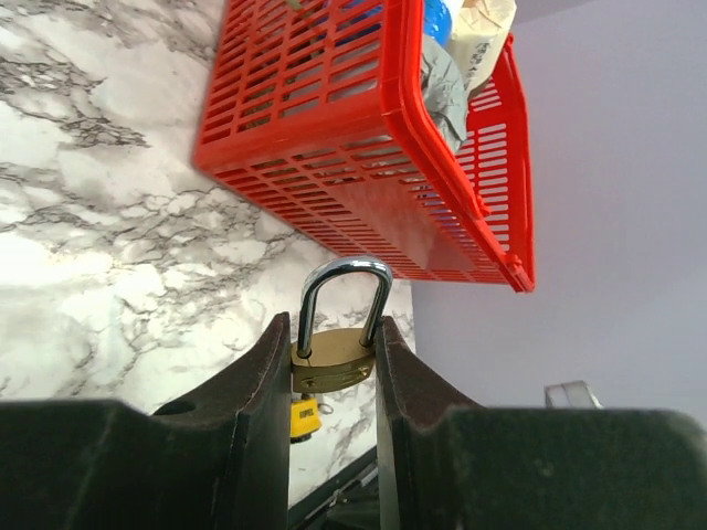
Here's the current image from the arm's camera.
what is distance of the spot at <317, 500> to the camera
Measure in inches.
Around 20.9 in.

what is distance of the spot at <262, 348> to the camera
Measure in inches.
Around 4.4 in.

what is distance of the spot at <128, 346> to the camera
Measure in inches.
Around 13.3 in.

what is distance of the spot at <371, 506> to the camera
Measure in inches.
Around 10.9 in.

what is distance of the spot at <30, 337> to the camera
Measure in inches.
Around 11.0 in.

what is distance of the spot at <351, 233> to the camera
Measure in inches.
Around 19.7 in.

